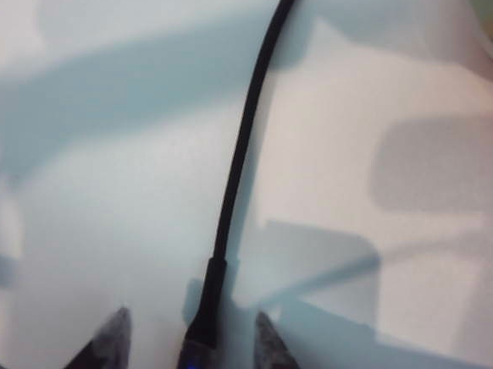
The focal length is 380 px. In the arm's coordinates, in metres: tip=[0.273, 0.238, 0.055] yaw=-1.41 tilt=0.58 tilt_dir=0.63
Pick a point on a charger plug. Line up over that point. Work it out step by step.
Charger plug: pixel (196, 347)
Where the gripper would land: (217, 285)
Error right in the picture ~ -0.005 m
Error up in the picture ~ -0.018 m
Picture right, in the arm's axes = (cos(yaw), sin(yaw)) = (cos(-1.41), sin(-1.41)) = (0.160, -0.987)
Picture up, in the arm's axes = (-sin(yaw), cos(yaw)) = (0.987, 0.160)
Move = error right * picture right + error up * picture up = -0.005 * (0.160, -0.987) + (-0.018) * (0.987, 0.160) = (-0.019, 0.002) m
Goal = tip + move = (0.273, 0.238) + (-0.019, 0.002) = (0.254, 0.240) m
Length of the move = sqrt((-0.019)**2 + 0.002**2) = 0.019 m
Lined up to begin with (within 0.02 m)? 0.019 < 0.02, so yes
